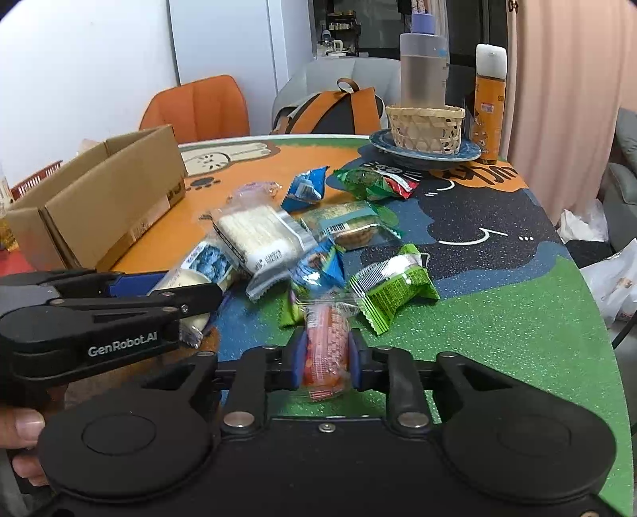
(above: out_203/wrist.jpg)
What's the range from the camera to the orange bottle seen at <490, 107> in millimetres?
approx. 343 mm
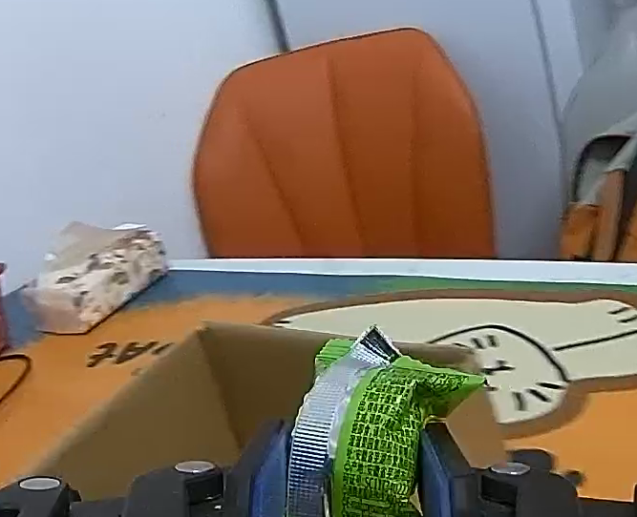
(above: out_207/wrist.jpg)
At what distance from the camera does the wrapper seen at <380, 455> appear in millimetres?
approx. 126 mm
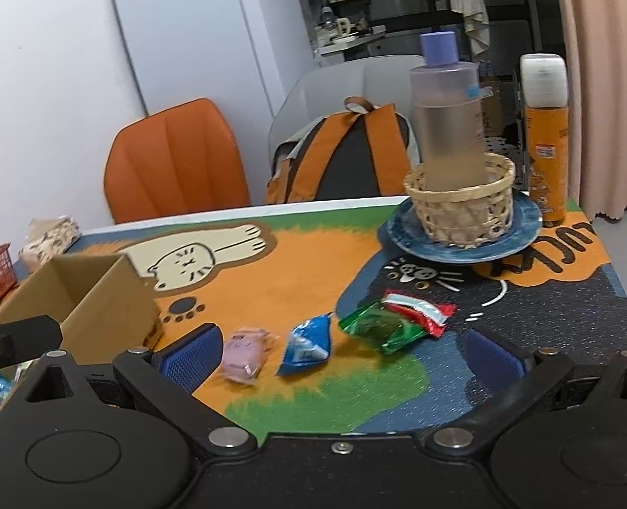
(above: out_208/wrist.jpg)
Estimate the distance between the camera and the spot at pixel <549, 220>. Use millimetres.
approx. 366 mm
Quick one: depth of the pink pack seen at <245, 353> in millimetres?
approx. 307 mm
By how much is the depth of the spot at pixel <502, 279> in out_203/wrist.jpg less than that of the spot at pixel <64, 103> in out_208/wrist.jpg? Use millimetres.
733 mm
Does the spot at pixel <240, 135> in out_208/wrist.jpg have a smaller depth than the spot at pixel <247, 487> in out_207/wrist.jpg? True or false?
false
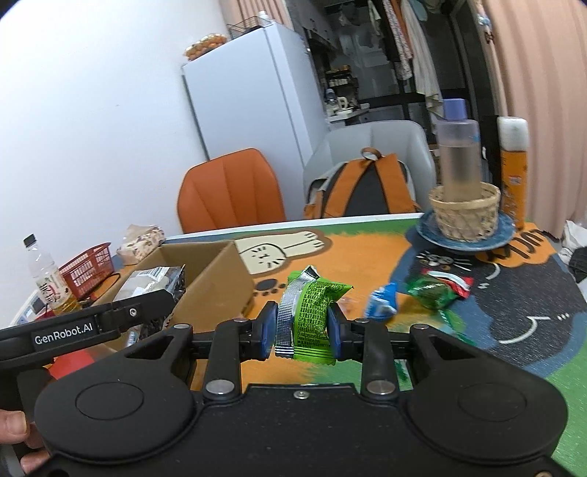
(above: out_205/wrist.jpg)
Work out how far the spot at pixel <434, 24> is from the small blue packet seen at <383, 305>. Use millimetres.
approx. 3423 mm
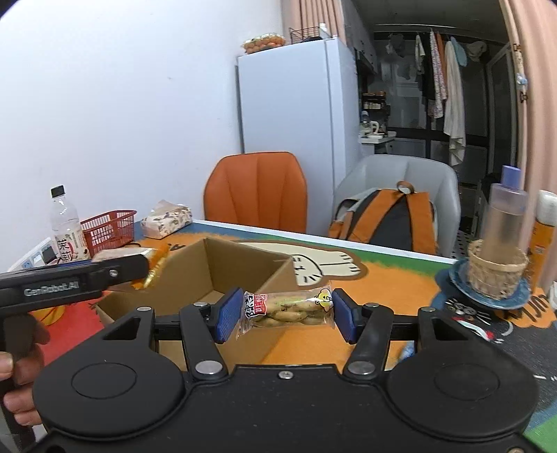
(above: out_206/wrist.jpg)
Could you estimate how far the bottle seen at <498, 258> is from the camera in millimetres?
approx. 292 mm
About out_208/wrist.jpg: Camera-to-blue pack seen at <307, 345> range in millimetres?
approx. 288 mm
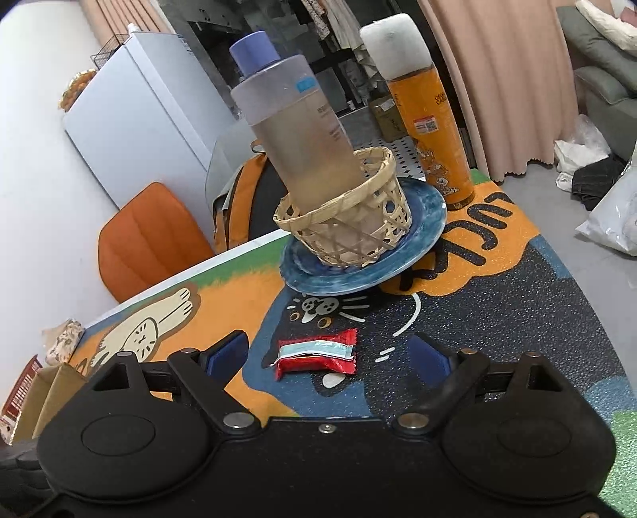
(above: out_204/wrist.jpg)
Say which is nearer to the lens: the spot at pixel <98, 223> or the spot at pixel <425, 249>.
the spot at pixel <425, 249>
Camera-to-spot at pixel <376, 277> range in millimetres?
approx. 211 mm
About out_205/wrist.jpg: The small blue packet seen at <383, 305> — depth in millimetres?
approx. 275 mm
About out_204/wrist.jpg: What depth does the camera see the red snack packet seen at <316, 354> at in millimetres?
approx. 201 mm
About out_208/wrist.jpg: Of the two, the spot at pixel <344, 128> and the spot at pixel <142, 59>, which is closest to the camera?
the spot at pixel <344, 128>
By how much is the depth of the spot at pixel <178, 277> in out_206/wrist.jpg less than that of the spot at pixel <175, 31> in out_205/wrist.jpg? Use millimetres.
693 mm
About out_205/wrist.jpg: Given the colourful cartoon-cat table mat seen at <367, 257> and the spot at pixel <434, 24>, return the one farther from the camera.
the spot at pixel <434, 24>
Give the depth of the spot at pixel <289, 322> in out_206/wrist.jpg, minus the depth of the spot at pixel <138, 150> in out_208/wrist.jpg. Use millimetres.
-1020 mm
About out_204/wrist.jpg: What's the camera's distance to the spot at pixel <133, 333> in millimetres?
approx. 417 mm
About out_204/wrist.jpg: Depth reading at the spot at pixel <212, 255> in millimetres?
approx. 1030 mm
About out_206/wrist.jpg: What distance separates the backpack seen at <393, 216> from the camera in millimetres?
approx. 757 mm
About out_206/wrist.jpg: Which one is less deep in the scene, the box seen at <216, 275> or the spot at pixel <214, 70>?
the box seen at <216, 275>
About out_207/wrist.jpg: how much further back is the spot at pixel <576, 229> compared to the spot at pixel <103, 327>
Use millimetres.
approx. 107 mm
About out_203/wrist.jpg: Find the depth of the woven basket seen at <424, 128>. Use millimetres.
approx. 336 mm
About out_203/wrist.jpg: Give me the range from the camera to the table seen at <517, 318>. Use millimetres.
approx. 174 mm
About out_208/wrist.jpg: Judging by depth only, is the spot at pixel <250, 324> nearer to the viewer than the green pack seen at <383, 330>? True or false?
false
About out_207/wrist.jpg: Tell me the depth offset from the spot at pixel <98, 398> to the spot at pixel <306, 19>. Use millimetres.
approx. 703 mm
